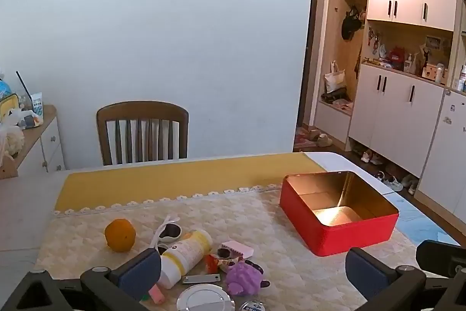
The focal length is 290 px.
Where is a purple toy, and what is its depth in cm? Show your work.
Position in the image: (244, 278)
Opposite edges: (226, 275), (261, 282)
Size in the image = √((261 - 226)² + (282 - 275)²) = 36 px
Physical size ≈ 4.8 cm
Distance from the camera = focal length · physical size / size in the image = 290 · 4.8 / 36 = 38.7 cm
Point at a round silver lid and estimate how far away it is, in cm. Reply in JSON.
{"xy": [204, 306], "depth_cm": 33.8}
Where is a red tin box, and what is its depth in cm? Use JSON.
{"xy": [336, 211], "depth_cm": 62.9}
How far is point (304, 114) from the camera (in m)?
3.461
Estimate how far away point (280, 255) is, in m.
0.471
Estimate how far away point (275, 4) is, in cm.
126.8
